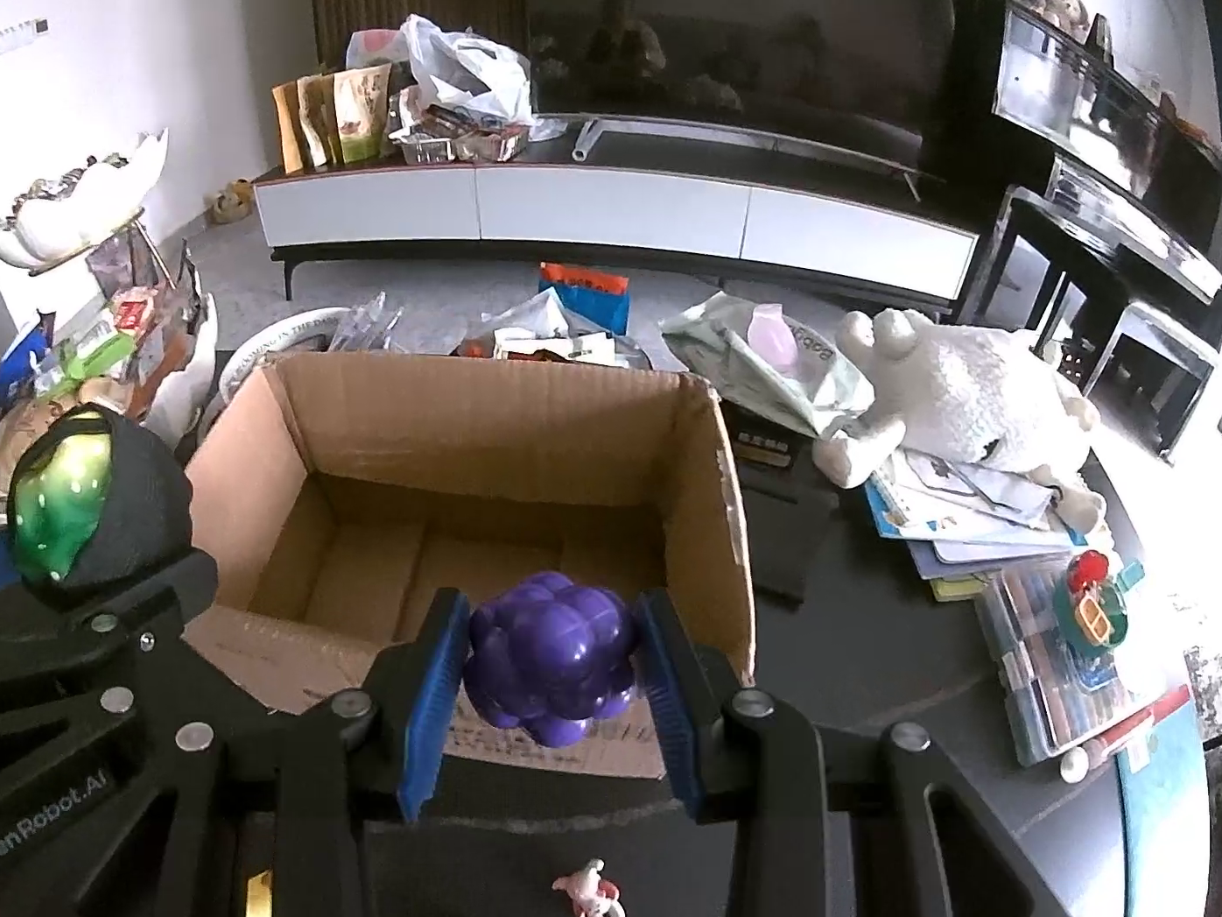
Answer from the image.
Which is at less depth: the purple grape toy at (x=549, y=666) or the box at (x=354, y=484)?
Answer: The purple grape toy.
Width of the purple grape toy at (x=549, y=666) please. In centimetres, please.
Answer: 3.3 cm.
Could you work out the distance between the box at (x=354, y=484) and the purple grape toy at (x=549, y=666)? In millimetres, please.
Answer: 232 mm.
